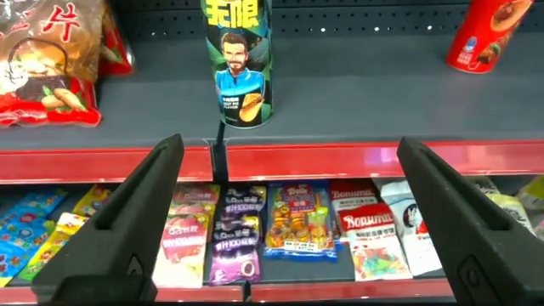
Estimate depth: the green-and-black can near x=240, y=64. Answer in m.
0.268 m

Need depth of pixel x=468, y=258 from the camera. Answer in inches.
3.3 in

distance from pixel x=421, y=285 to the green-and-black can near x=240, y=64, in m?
0.617 m

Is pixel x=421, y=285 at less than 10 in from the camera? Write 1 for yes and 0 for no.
0

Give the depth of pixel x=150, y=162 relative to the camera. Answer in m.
0.104 m

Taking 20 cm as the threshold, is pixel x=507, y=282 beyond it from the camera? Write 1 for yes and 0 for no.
0

